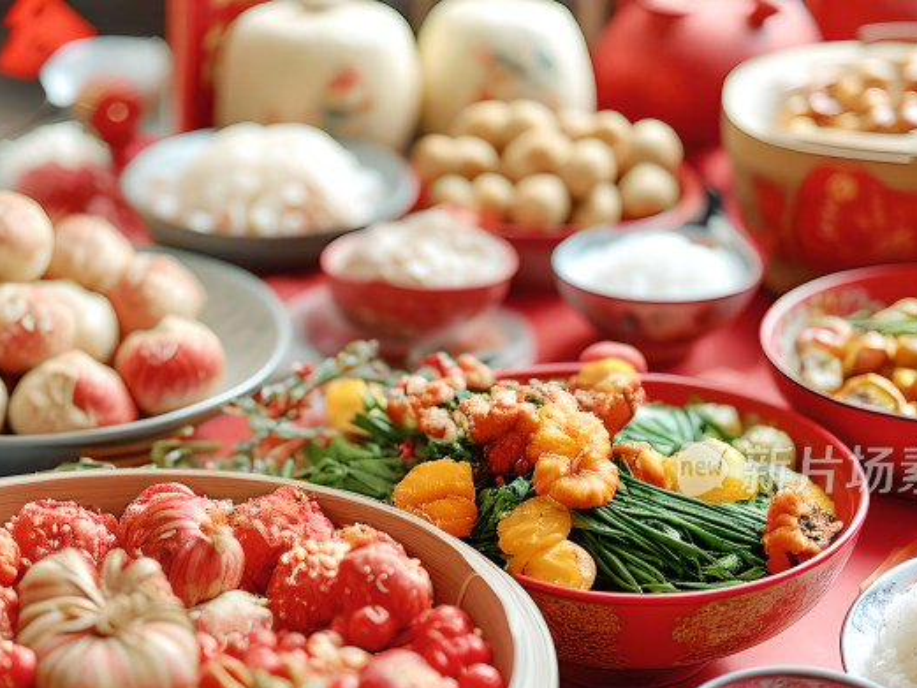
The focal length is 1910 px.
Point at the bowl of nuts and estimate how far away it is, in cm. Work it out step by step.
Location: (555, 175)
Opposite edges: (414, 168), (703, 185)
Size in pixels = √((703 − 414)² + (185 − 168)²) = 289 px
Actual size ≈ 19.1 cm
Depth = focal length × actual size ÷ size in pixels = 1910 × 19.1 ÷ 289 = 126.2 cm
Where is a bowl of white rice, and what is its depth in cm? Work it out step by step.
Location: (263, 190)
Opposite edges: (125, 194), (414, 190)
Size in pixels = √((414 − 125)² + (194 − 190)²) = 289 px
Actual size ≈ 18.9 cm
Depth = focal length × actual size ÷ size in pixels = 1910 × 18.9 ÷ 289 = 124.9 cm
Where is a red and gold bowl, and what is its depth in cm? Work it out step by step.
Location: (701, 614)
Opposite edges: (578, 681), (838, 442)
Size in pixels = √((838 − 578)² + (681 − 442)²) = 353 px
Actual size ≈ 15.3 cm
Depth = focal length × actual size ÷ size in pixels = 1910 × 15.3 ÷ 353 = 82.8 cm
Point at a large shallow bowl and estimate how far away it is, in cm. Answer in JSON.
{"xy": [34, 453], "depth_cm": 94.2}
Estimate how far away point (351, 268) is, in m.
1.14
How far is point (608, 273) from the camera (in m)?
1.15
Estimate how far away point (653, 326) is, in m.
1.10
